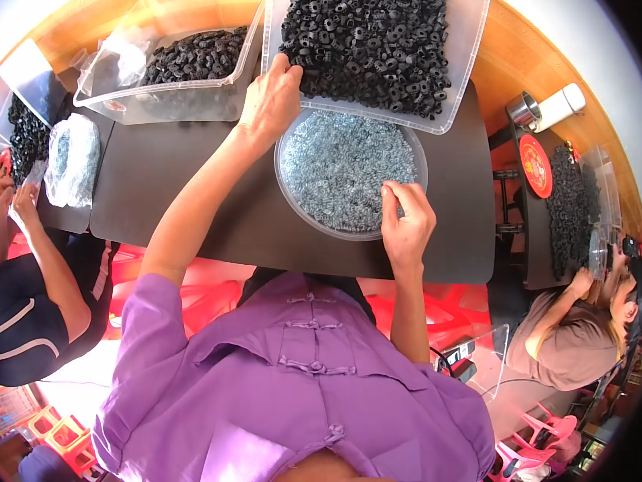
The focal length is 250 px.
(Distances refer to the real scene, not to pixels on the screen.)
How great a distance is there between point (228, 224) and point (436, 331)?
0.737m

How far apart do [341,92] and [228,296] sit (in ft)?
2.725

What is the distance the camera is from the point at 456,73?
0.275m

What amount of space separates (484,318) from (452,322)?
15.8cm

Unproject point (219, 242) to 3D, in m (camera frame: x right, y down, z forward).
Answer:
(-0.182, 0.003, 0.418)

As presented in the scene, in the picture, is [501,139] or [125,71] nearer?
[125,71]

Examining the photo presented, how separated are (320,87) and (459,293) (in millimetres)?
1066

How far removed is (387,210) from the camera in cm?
31.3

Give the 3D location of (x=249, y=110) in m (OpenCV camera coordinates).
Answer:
(-0.083, -0.155, 0.254)

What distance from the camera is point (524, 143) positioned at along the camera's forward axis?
456 millimetres

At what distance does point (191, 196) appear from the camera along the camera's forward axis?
251 millimetres

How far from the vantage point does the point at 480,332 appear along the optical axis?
72.1 centimetres

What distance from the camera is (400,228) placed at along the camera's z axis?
11.76 inches

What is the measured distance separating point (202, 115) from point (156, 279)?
0.930ft

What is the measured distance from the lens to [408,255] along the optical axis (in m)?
0.303

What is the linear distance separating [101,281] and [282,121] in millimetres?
719

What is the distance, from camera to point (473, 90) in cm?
43.2

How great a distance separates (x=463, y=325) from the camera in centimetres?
75.2

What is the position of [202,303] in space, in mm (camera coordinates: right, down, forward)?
(-415, 227, 785)
